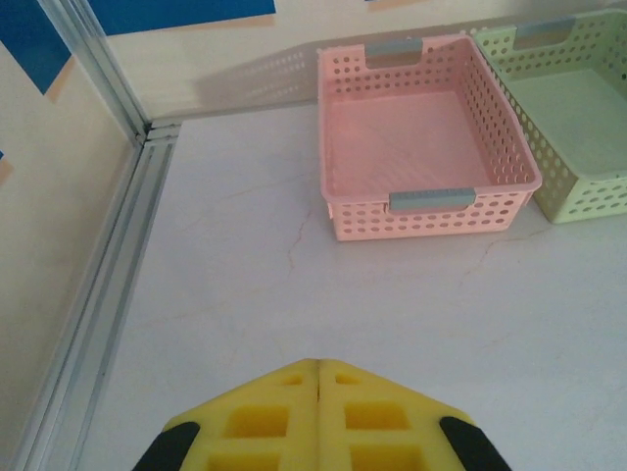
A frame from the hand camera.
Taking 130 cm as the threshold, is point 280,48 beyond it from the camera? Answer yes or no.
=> No.
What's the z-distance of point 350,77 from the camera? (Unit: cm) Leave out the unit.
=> 56.4
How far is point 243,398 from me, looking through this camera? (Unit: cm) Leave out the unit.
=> 7.3
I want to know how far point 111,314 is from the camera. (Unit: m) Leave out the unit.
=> 0.430
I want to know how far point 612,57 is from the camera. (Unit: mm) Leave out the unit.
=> 537
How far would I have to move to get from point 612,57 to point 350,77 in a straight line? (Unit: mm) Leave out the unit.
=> 368
